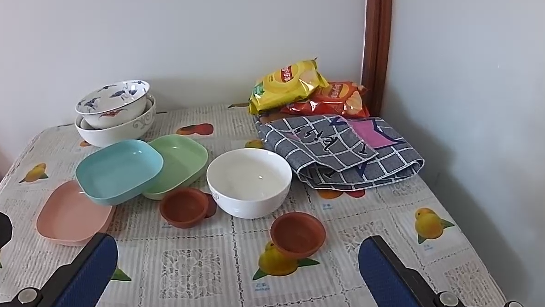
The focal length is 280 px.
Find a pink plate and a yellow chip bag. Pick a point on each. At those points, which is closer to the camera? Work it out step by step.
Pink plate: pixel (70, 218), depth ≈ 40.7 cm
Yellow chip bag: pixel (287, 85), depth ≈ 60.6 cm
Depths: 40.7 < 60.6
Closer: pink plate
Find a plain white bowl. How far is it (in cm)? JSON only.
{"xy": [249, 183], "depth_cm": 44.3}
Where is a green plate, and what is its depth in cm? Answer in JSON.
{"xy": [185, 158], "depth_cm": 52.0}
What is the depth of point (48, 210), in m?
0.40
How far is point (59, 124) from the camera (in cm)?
70.7
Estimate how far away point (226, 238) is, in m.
0.39
